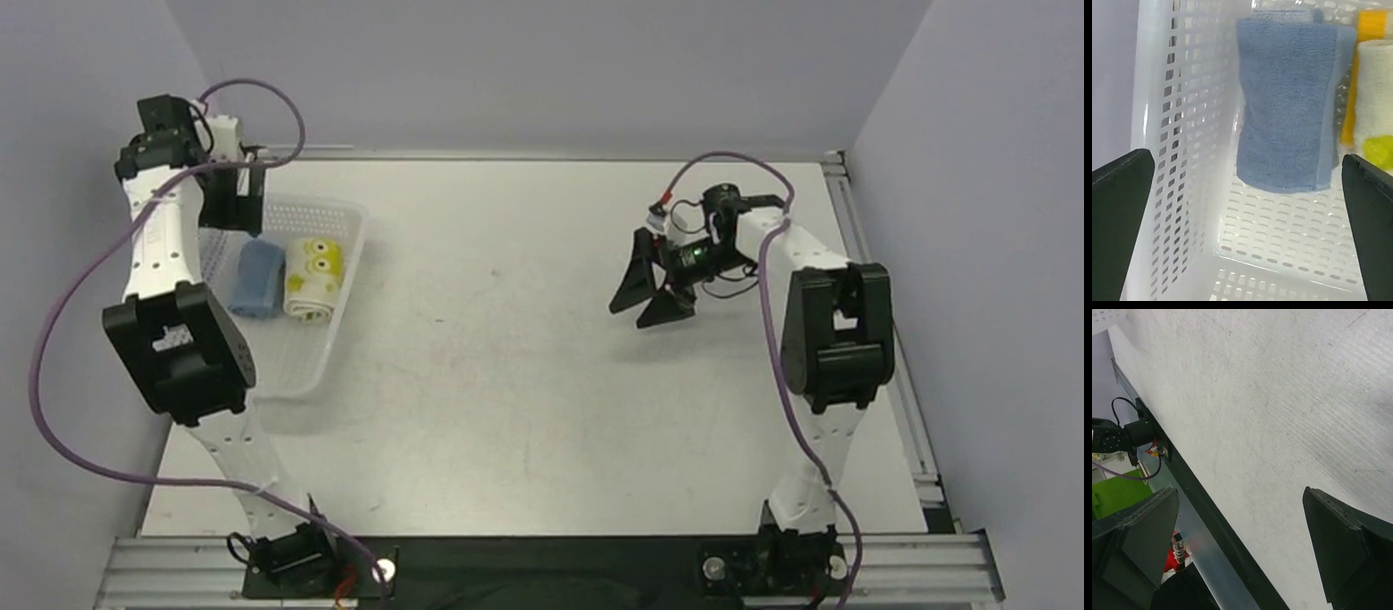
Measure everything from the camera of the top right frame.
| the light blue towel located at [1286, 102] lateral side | right |
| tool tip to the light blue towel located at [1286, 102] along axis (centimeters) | 7.9 |
